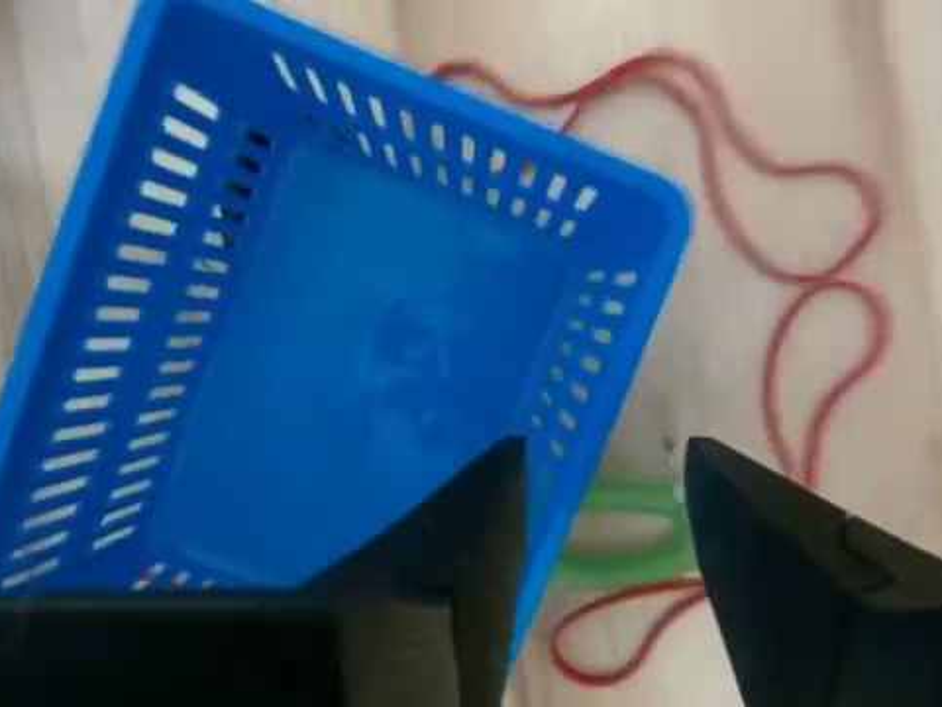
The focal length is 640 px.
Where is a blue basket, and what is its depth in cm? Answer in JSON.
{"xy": [358, 277], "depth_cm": 18.3}
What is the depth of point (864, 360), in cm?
17.8
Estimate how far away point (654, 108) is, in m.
0.178
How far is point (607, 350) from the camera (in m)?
0.141
